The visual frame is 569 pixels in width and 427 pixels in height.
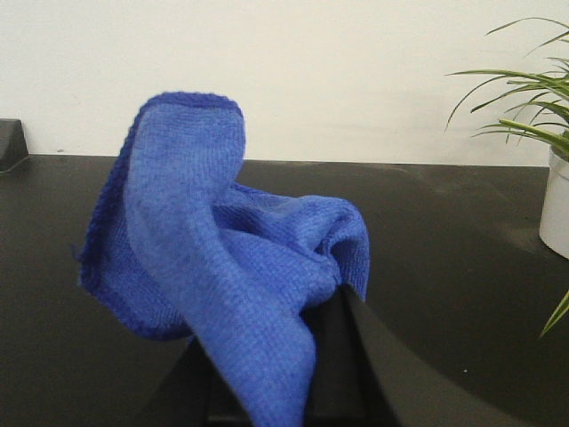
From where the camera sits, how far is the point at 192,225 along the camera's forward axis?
9.6cm

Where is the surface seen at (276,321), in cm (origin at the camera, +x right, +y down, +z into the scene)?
(-0.1, 2.4, 8.8)

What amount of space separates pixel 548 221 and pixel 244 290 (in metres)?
0.670

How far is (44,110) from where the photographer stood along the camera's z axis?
2.682 ft

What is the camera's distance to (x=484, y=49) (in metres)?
0.821

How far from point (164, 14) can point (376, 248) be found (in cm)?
51.9

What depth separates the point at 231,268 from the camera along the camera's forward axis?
92 millimetres

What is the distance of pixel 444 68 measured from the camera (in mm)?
833

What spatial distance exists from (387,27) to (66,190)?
611 mm

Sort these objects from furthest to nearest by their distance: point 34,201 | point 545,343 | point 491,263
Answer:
1. point 34,201
2. point 491,263
3. point 545,343

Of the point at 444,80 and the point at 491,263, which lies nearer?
the point at 491,263

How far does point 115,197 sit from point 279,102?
2.433ft

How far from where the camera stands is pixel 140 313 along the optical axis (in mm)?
117

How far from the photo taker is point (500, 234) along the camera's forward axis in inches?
26.29

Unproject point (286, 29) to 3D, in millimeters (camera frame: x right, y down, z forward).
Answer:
(7, -297, 775)

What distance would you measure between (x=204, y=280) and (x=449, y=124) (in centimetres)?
88.6

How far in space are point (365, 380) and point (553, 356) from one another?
45.8 centimetres

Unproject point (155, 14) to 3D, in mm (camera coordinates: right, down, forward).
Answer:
(-213, -310, 747)

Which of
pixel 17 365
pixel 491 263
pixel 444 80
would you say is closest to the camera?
pixel 17 365

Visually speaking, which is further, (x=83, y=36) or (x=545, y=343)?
(x=83, y=36)

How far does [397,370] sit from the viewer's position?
7.7cm

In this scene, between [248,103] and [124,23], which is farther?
[248,103]

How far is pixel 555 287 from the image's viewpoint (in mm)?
551
